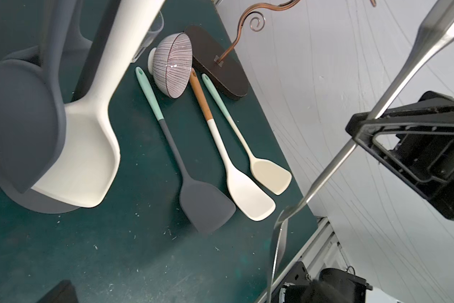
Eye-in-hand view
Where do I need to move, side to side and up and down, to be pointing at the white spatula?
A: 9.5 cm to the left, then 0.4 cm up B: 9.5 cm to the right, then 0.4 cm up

A

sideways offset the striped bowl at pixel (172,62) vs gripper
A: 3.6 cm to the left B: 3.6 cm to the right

A

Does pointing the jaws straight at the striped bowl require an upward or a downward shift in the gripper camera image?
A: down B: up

B

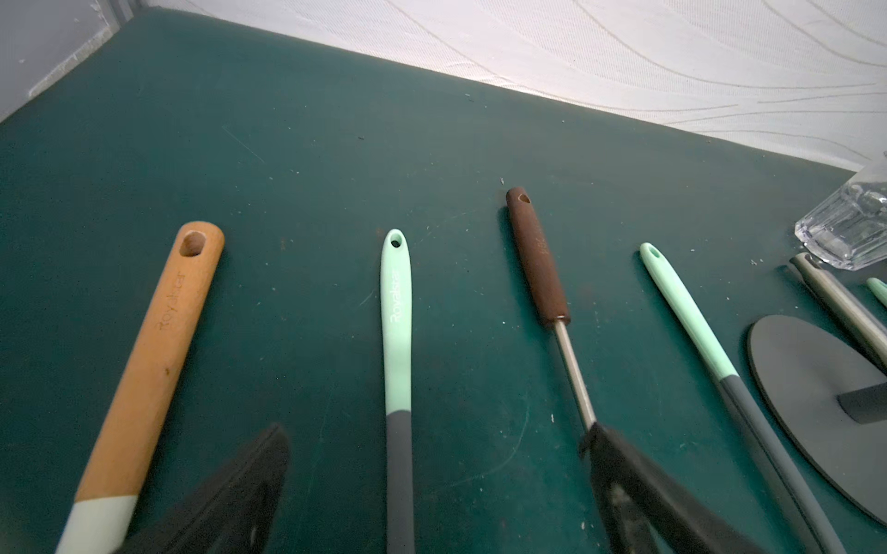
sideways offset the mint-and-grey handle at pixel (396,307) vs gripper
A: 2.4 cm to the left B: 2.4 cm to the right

A

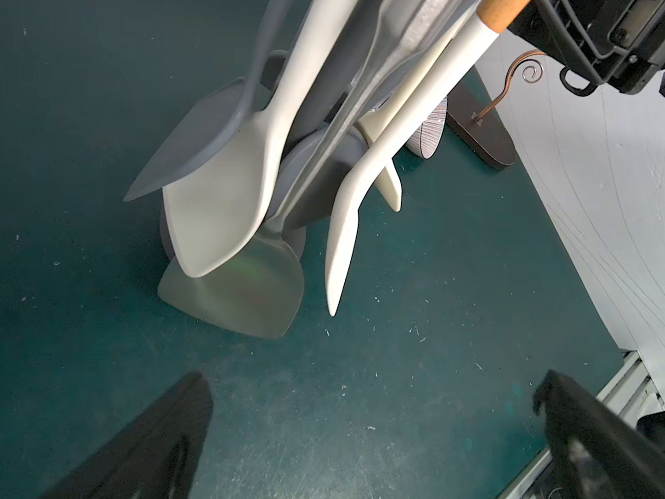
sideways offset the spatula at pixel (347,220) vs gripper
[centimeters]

1.5 cm to the left

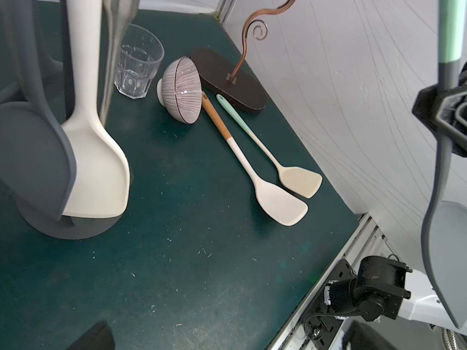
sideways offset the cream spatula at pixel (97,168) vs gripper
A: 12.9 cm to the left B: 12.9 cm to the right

A

